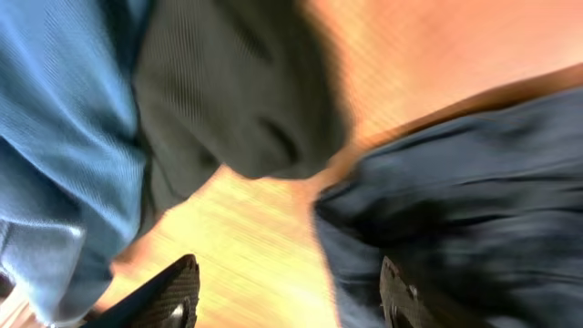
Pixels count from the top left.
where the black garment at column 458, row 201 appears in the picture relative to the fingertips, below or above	above
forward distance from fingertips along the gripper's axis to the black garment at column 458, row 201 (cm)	5.6
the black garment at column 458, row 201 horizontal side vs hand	right
